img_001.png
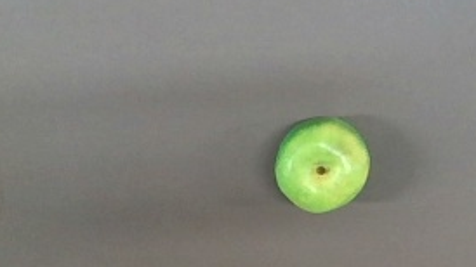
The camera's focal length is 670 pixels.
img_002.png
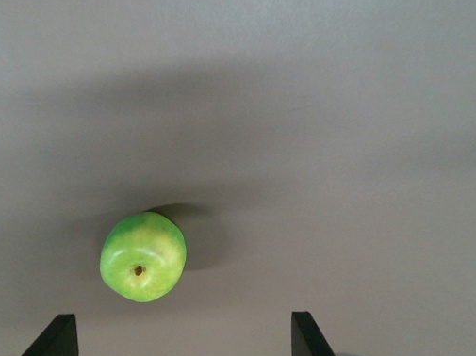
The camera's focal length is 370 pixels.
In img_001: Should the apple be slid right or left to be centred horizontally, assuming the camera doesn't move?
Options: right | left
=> left
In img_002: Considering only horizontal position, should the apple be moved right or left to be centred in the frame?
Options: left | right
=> right
